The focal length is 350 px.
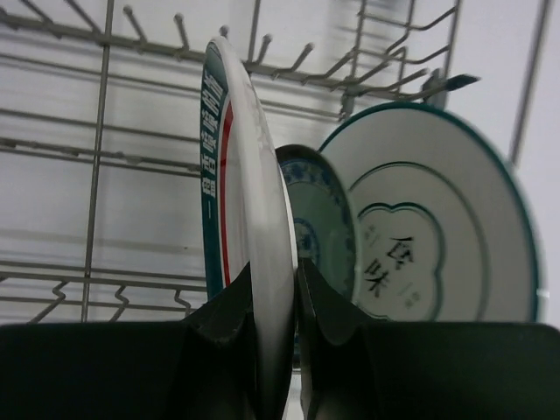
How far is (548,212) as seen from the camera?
392 mm

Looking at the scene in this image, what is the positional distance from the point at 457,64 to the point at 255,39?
0.679ft

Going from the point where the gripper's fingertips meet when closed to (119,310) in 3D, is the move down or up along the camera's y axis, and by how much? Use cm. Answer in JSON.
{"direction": "down", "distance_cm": 6.7}

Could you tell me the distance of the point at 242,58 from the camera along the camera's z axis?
1.021 ft

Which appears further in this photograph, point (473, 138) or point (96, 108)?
point (96, 108)

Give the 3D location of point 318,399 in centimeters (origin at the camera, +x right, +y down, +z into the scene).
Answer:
(0.6, 3.3, 6.1)

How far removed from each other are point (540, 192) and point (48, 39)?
510 mm

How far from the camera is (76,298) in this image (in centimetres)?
30.6

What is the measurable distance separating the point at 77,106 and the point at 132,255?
13.6 centimetres

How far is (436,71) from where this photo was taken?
0.27 metres

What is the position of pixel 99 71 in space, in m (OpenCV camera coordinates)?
(-0.159, -0.121, 0.289)

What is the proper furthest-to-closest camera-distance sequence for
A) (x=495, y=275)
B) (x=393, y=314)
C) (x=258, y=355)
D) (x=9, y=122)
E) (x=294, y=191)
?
(x=9, y=122) > (x=294, y=191) > (x=393, y=314) > (x=495, y=275) > (x=258, y=355)

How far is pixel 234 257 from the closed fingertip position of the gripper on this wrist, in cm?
7.7

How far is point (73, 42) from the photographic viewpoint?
0.28 m

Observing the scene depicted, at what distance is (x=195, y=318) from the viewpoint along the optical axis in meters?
0.08

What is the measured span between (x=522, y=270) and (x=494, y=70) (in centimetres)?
30.6

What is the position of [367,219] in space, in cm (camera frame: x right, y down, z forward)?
(5.7, 0.4, 24.4)

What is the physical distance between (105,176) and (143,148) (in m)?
0.04

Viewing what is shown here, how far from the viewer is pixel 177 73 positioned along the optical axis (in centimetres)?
30.1

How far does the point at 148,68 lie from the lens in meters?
0.30

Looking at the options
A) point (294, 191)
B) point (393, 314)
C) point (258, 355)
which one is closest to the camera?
point (258, 355)

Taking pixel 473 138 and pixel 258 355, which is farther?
pixel 473 138

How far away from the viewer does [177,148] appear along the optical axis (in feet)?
1.01

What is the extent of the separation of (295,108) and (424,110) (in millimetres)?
159

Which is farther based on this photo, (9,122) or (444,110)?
(9,122)

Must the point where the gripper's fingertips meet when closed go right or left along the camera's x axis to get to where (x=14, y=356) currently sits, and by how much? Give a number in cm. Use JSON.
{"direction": "left", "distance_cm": 2.3}

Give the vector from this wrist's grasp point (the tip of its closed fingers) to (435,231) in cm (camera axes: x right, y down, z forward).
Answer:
(8.7, -1.2, 4.5)
